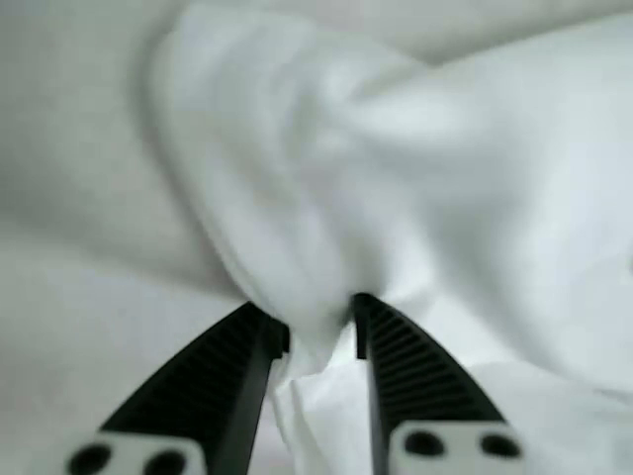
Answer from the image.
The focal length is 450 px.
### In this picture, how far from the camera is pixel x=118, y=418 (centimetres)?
9.6

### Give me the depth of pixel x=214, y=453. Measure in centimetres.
9.0

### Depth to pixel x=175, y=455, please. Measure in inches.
3.4

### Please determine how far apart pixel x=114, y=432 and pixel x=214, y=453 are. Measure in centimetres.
2.1

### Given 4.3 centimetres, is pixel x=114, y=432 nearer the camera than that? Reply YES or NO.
NO

